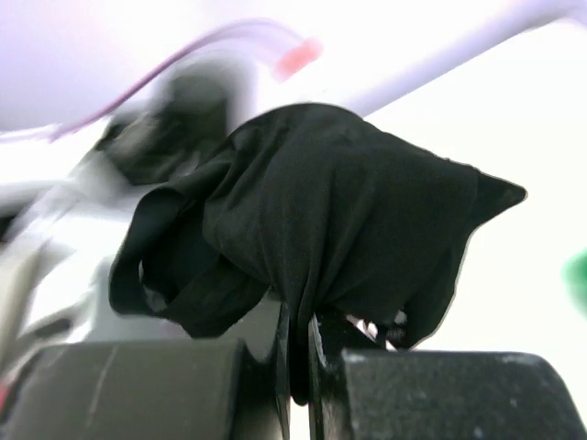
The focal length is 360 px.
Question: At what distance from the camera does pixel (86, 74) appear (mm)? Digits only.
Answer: 631

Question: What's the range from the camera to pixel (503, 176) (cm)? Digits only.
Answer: 55.2

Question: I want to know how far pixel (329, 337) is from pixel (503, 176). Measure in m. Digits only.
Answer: 0.573

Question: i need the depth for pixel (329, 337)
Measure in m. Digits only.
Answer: 0.079

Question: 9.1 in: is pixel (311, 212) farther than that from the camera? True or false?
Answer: false

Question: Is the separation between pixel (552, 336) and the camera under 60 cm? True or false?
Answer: true

